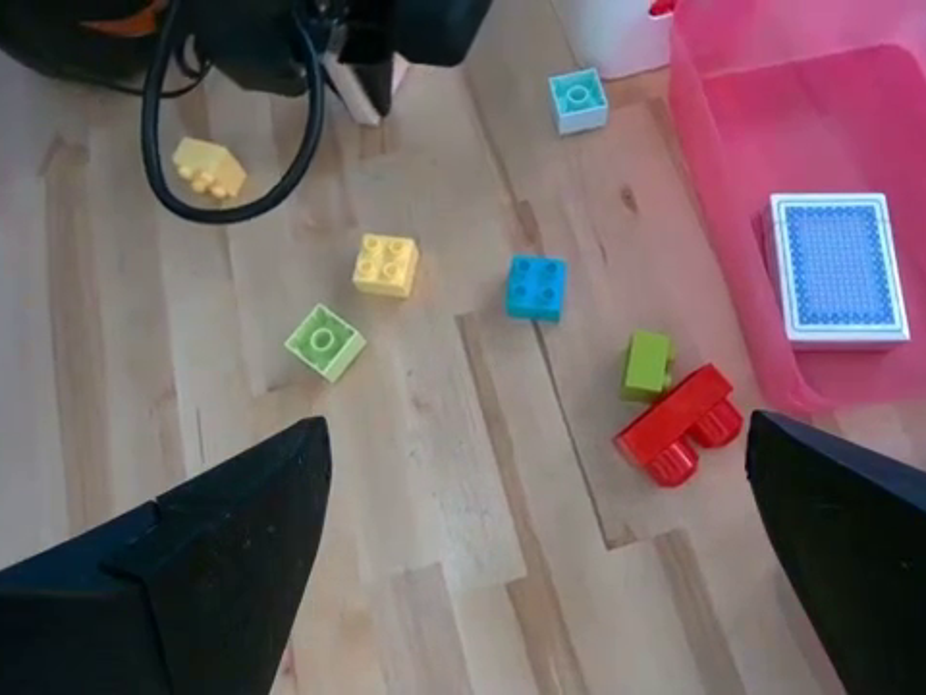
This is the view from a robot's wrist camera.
| the blue four-stud block at 539,273 ahead of fingertips along the approach axis | 26.2 cm. |
| side shift to align with the yellow block at 384,277 | Left 7.7 cm. |
| the light-green block at 325,340 lateral side vs the fingertips | Left. |
| forward reach from the gripper tips to the yellow block at 384,277 | 27.0 cm. |
